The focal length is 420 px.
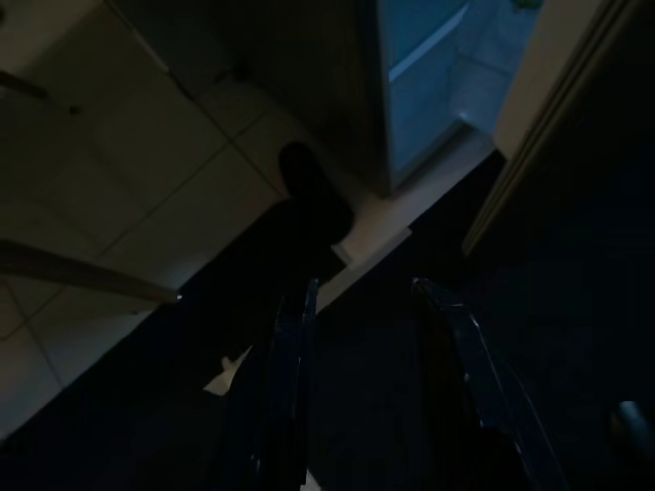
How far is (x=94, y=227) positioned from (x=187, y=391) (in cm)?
42.3

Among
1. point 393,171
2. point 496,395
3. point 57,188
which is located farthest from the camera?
point 57,188

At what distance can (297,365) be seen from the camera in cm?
7.3

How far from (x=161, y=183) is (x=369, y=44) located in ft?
2.13

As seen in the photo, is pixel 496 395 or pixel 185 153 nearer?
pixel 496 395

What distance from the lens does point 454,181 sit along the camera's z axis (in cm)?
75.9

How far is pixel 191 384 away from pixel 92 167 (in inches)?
21.46

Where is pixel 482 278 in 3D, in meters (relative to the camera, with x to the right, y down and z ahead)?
(0.262, 0.060, 0.722)

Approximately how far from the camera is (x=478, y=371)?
71 millimetres

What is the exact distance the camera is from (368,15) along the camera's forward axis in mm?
354

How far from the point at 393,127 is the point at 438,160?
0.23 metres

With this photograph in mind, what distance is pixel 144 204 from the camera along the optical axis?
2.941 feet

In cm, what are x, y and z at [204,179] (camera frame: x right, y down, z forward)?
(-26.6, -13.6, 88.0)

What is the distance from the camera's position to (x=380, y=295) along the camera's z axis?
747mm

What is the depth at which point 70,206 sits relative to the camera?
94.2 centimetres

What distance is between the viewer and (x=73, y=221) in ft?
3.06

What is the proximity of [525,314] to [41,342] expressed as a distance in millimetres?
958

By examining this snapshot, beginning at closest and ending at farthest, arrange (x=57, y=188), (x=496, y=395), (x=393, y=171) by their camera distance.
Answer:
(x=496, y=395)
(x=393, y=171)
(x=57, y=188)

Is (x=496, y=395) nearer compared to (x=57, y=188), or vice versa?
(x=496, y=395)

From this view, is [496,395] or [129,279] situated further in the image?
[129,279]

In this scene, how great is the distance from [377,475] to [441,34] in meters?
0.66

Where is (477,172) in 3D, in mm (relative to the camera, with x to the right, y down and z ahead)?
(269, -131, 766)

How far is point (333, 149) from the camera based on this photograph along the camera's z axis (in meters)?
0.81
